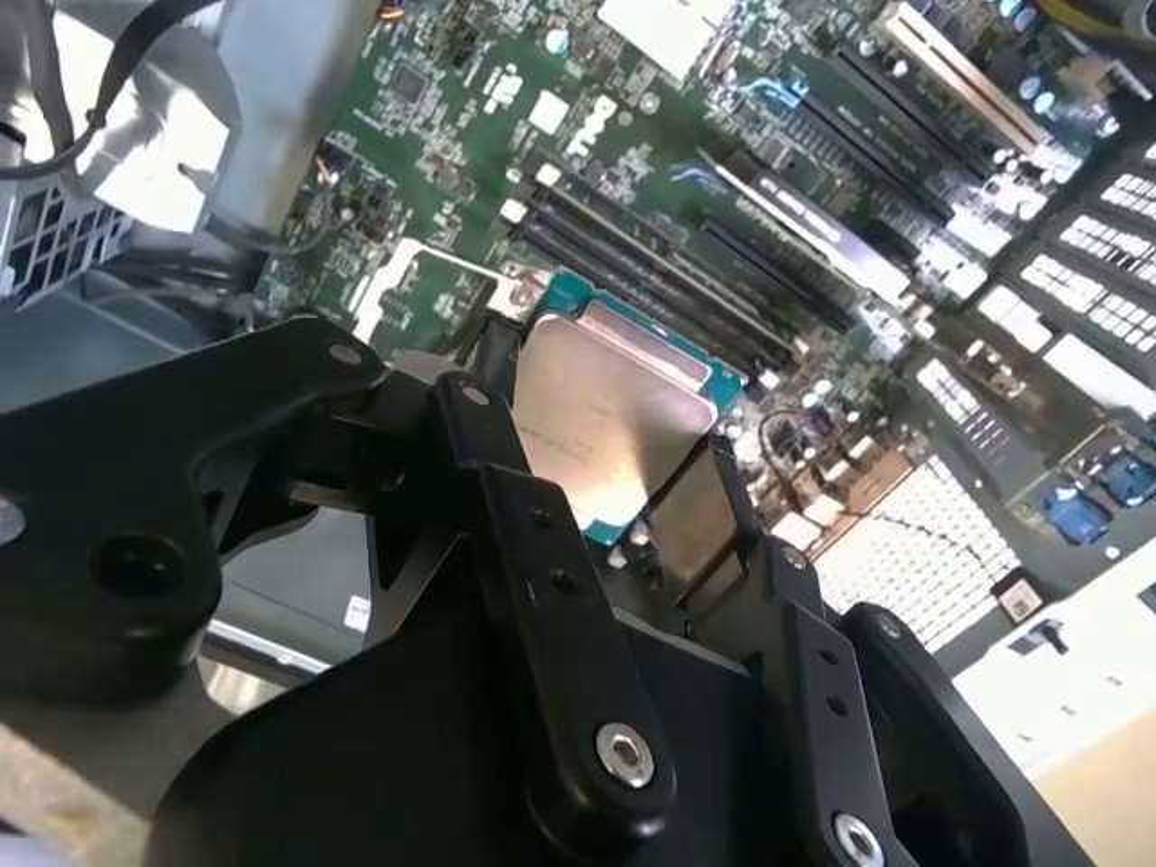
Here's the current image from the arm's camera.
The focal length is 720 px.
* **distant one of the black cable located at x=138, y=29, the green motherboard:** green motherboard
